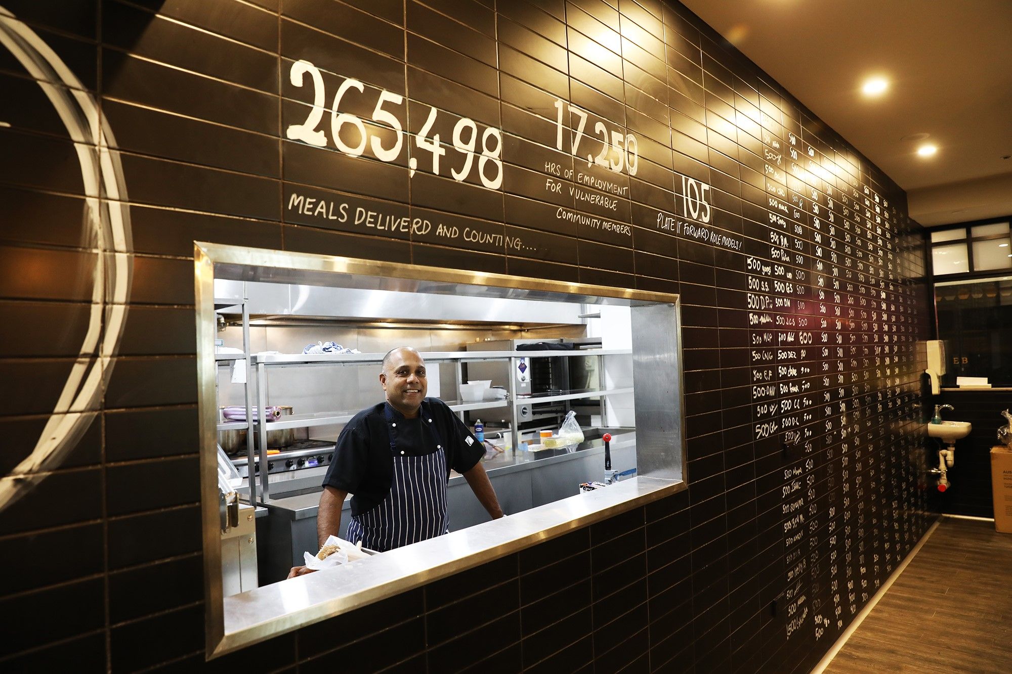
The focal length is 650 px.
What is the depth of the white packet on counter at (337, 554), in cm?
163.7
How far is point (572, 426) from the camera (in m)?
4.98
